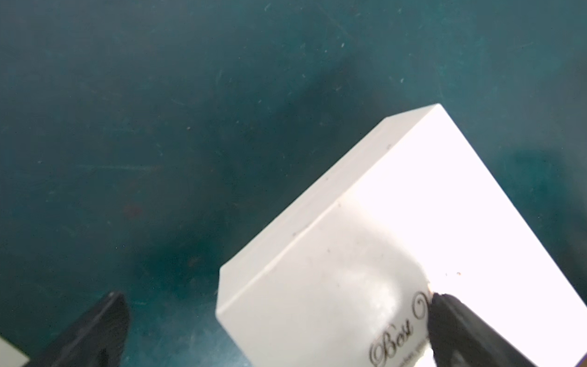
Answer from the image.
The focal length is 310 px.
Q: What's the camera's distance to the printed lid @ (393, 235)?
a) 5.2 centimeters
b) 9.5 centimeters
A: b
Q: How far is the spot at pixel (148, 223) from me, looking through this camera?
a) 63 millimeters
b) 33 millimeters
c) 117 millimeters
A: c
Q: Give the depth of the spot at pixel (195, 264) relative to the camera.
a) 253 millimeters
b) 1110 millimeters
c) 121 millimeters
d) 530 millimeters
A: c
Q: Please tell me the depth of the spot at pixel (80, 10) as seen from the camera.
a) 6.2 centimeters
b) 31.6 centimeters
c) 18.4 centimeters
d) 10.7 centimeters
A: d
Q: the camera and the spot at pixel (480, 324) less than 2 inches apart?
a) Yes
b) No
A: b
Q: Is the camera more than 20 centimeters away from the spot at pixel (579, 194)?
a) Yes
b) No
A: b
